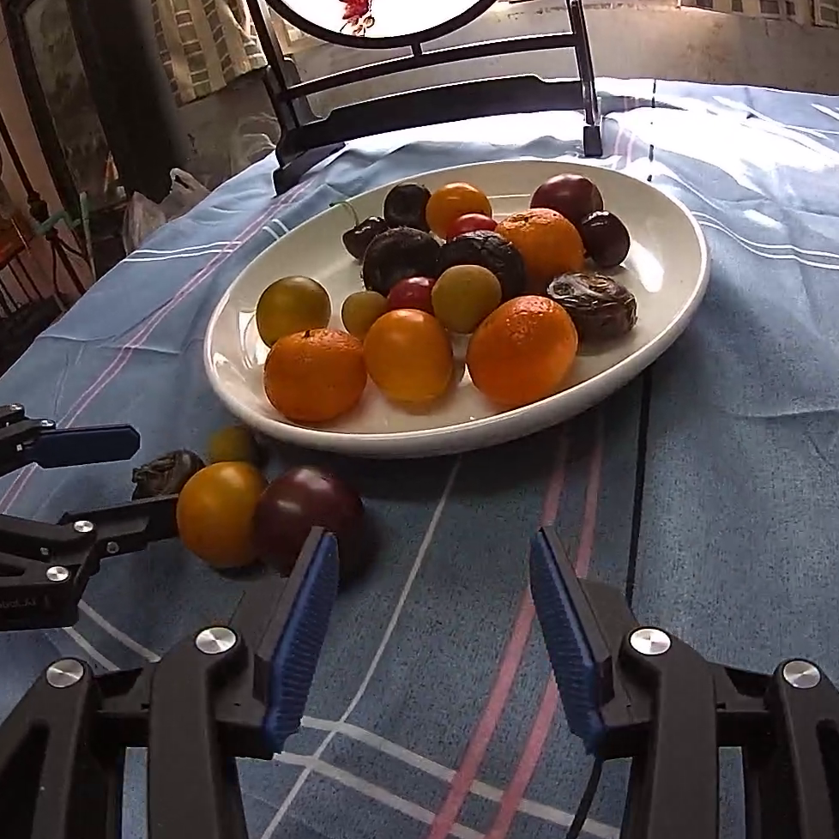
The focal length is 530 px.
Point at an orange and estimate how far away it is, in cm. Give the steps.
Pixel: (520, 355)
Opposite edges: (482, 392), (564, 310)
Size in the image = sqrt((564 - 482)**2 + (392 - 310)**2) = 116 px
Real size ~ 4.3 cm
Depth = focal length * real size / size in the image = 530 * 4.3 / 116 = 19.6 cm
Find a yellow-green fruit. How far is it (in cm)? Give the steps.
Pixel: (467, 293)
Opposite edges: (440, 320), (489, 270)
Size in the image = sqrt((489 - 440)**2 + (320 - 270)**2) = 70 px
Real size ~ 2.9 cm
Depth = focal length * real size / size in the image = 530 * 2.9 / 70 = 22.0 cm
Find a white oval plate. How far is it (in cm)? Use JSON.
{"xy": [663, 270], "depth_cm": 23.0}
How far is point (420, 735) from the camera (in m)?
0.126
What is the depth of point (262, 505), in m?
0.165
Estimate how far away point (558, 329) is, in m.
0.184
